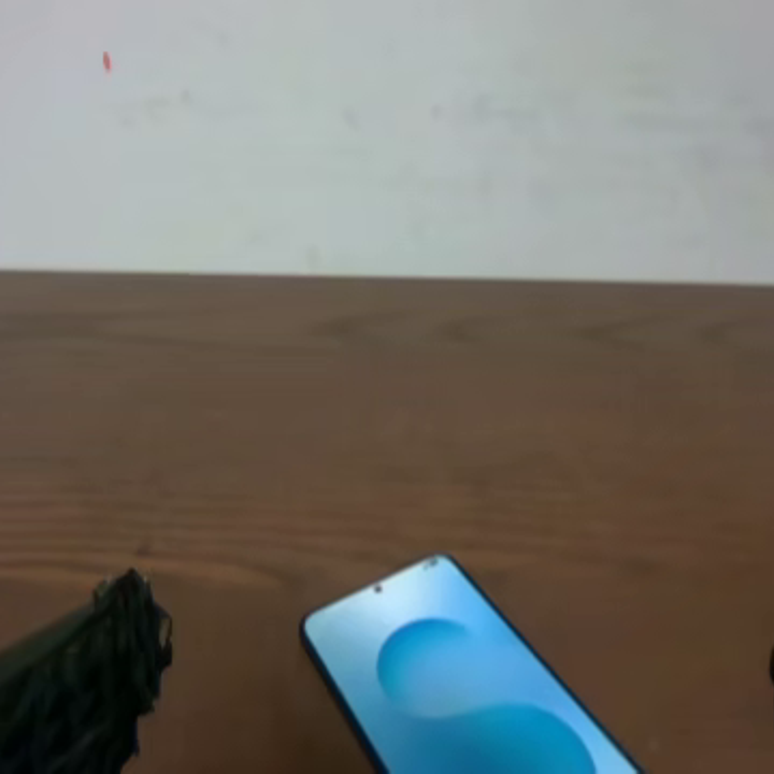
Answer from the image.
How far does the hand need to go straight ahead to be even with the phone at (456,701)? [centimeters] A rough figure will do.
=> 11
